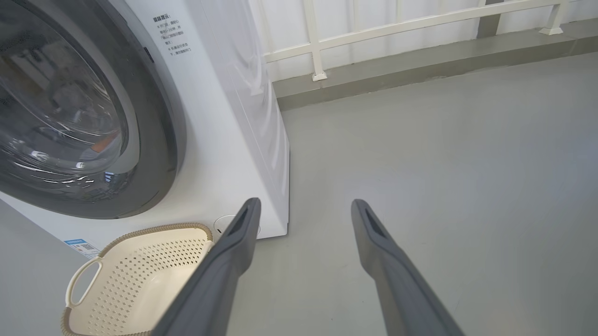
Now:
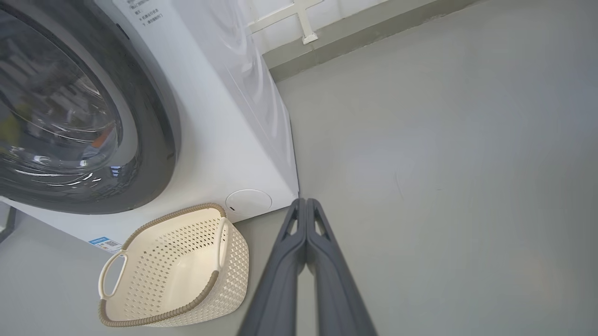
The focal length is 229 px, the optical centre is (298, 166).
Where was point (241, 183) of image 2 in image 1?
[233, 207]
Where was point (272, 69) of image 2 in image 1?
[279, 98]
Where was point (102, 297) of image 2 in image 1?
[67, 304]
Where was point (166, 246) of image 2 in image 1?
[144, 259]
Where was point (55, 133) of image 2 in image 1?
[59, 131]
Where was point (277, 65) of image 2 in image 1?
[286, 95]
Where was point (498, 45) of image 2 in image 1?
[492, 111]
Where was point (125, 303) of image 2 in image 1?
[90, 314]
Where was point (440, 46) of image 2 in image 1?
[439, 103]
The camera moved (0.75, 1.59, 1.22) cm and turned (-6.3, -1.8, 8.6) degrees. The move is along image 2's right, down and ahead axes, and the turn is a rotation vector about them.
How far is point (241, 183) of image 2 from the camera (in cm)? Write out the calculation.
Same point in image 1: (233, 207)
Lens distortion: small
Without the rotation = (233, 207) rotated by (6.3, 1.8, -8.6) degrees = (246, 190)
Disparity in y = 190 − 183 = 7 px, too small to triangulate
Estimated depth ≈ 46.4 cm
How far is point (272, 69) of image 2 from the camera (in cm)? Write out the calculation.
Same point in image 1: (279, 98)
Lens distortion: small
Without the rotation = (279, 98) rotated by (6.3, 1.8, -8.6) degrees = (273, 73)
Disparity in y = 73 − 69 = 4 px, too small to triangulate
Estimated depth ≈ 97.8 cm
